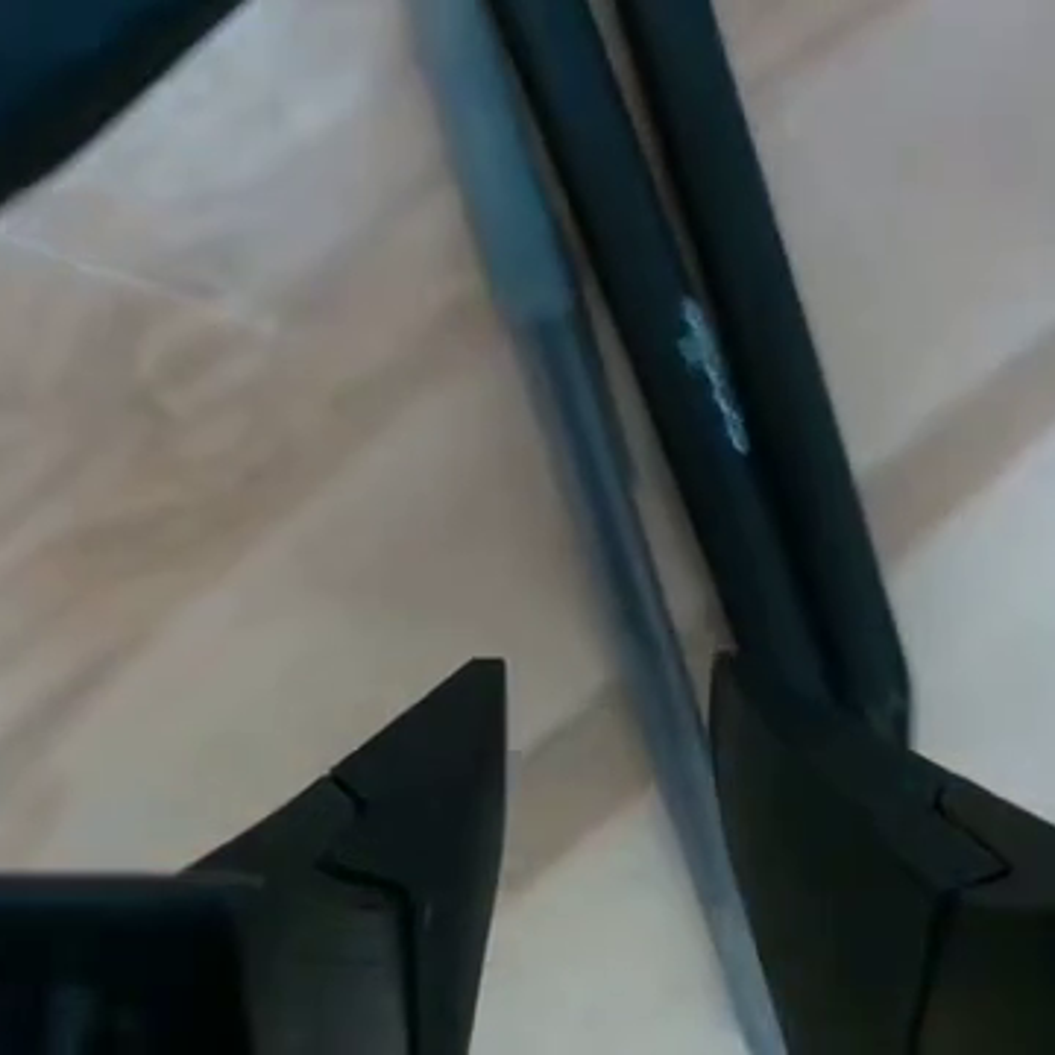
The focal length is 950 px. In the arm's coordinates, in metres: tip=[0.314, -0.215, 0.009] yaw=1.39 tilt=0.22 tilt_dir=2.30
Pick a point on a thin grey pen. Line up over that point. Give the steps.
Thin grey pen: pixel (581, 467)
Spot straight below the gripper: (590, 662)
Gap right in the picture ~ -0.002 m
Gap up in the picture ~ 0.026 m
Picture right, in the arm's axes = (cos(yaw), sin(yaw)) = (cos(1.39), sin(1.39)) = (0.180, 0.984)
Picture up, in the arm's axes = (-sin(yaw), cos(yaw)) = (-0.984, 0.180)
Move = gap right * picture right + gap up * picture up = -0.002 * (0.180, 0.984) + 0.026 * (-0.984, 0.180) = (-0.026, 0.003) m
New position = tip + move = (0.314, -0.215) + (-0.026, 0.003) = (0.288, -0.212) m
Length of the move = sqrt((-0.026)**2 + 0.003**2) = 0.026 m
Lined up to begin with (within 0.02 m)? 0.026 >= 0.02, so no
